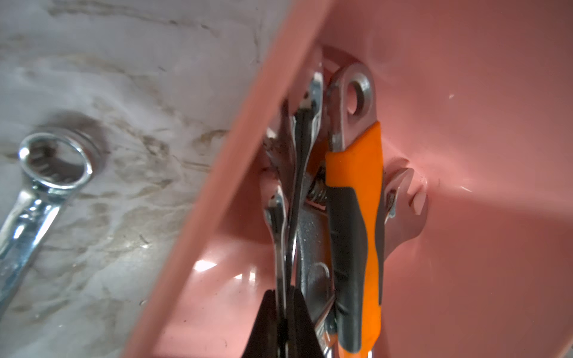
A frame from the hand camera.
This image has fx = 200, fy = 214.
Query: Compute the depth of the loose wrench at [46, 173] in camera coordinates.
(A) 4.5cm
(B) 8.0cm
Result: B
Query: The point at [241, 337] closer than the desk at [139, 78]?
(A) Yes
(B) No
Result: B
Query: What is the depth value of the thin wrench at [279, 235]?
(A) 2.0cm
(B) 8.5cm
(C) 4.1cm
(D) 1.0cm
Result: B
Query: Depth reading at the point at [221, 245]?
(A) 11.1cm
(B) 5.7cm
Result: A
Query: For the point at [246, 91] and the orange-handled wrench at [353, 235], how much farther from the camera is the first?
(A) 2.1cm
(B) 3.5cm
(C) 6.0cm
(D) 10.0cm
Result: A
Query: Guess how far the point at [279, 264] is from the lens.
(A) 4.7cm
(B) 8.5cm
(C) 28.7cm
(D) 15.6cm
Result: B
